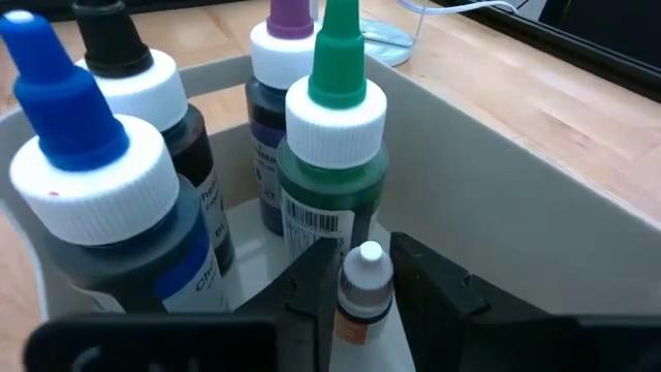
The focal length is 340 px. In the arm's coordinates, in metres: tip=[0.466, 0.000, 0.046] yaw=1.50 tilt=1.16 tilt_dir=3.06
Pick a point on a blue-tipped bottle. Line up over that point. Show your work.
Blue-tipped bottle: at (98, 207)
Where the gripper would land: (364, 244)
Gap right in the image ≈ -0.058 m
Gap up in the image ≈ -0.021 m, after correcting for the viewing angle (in raw pixels, the point is above the landing spot)
Image right, in the arm's axes = (cos(yaw), sin(yaw)) = (cos(1.50), sin(1.50)) = (0.071, 0.997)
Image up, in the arm's axes = (-sin(yaw), cos(yaw)) = (-0.997, 0.071)
Move = gap right × image right + gap up × image up = -0.058 × (0.071, 0.997) + (-0.021) × (-0.997, 0.071) = (0.017, -0.059) m
Goal = tip + move = (0.466, 0.000) + (0.017, -0.059) = (0.483, -0.059) m
Length of the move = √(0.017² + (-0.059)²) = 0.061 m
Lined up to begin with (within 0.02 m)? 0.061 ≥ 0.02, so no
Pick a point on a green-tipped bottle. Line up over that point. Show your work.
Green-tipped bottle: at (336, 155)
Where the gripper would land: (364, 244)
Gap right in the image ≈ -0.010 m
Gap up in the image ≈ 0.003 m
Image right, in the arm's axes = (cos(yaw), sin(yaw)) = (cos(1.50), sin(1.50)) = (0.071, 0.997)
Image up, in the arm's axes = (-sin(yaw), cos(yaw)) = (-0.997, 0.071)
Move = gap right × image right + gap up × image up = -0.010 × (0.071, 0.997) + 0.003 × (-0.997, 0.071) = (-0.004, -0.010) m
Goal = tip + move = (0.466, 0.000) + (-0.004, -0.010) = (0.462, -0.010) m
Length of the move = √((-0.004)² + (-0.010)²) = 0.011 m
Lined up to begin with (within 0.02 m)? 0.011 < 0.02, so yes
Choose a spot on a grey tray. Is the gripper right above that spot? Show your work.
Grey tray: at (537, 223)
Where the gripper would land: (364, 244)
Gap right in the image ≈ 0.060 m
Gap up in the image ≈ 0.006 m
Image right, in the arm's axes = (cos(yaw), sin(yaw)) = (cos(1.50), sin(1.50)) = (0.071, 0.997)
Image up, in the arm's axes = (-sin(yaw), cos(yaw)) = (-0.997, 0.071)
Move = gap right × image right + gap up × image up = 0.060 × (0.071, 0.997) + 0.006 × (-0.997, 0.071) = (-0.002, 0.060) m
Goal = tip + move = (0.466, 0.000) + (-0.002, 0.060) = (0.464, 0.060) m
Length of the move = √((-0.002)² + 0.060²) = 0.060 m
Lined up (within 0.02 m)? 0.060 ≥ 0.02, so no
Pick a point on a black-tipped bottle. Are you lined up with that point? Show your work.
Black-tipped bottle: at (145, 93)
Where the gripper would land: (364, 244)
Gap right in the image ≈ -0.061 m
Gap up in the image ≈ 0.016 m
Image right, in the arm's axes = (cos(yaw), sin(yaw)) = (cos(1.50), sin(1.50)) = (0.071, 0.997)
Image up, in the arm's axes = (-sin(yaw), cos(yaw)) = (-0.997, 0.071)
Move = gap right × image right + gap up × image up = -0.061 × (0.071, 0.997) + 0.016 × (-0.997, 0.071) = (-0.020, -0.060) m
Goal = tip + move = (0.466, 0.000) + (-0.020, -0.060) = (0.446, -0.060) m
Length of the move = √((-0.020)² + (-0.060)²) = 0.063 m
Lined up (within 0.02 m)? 0.063 ≥ 0.02, so no
